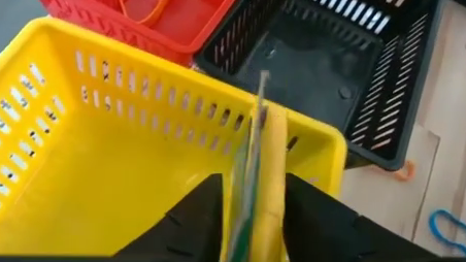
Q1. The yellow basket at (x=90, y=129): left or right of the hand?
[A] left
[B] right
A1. [A] left

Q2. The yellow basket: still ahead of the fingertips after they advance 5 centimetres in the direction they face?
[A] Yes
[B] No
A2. [A] Yes

